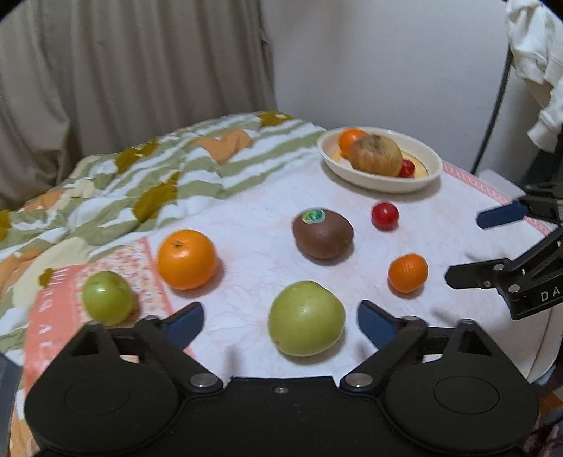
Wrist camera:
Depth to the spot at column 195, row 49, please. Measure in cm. 102.0 cm
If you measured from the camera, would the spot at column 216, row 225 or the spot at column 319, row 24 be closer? the spot at column 216, row 225
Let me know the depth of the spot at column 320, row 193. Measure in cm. 34.4 cm
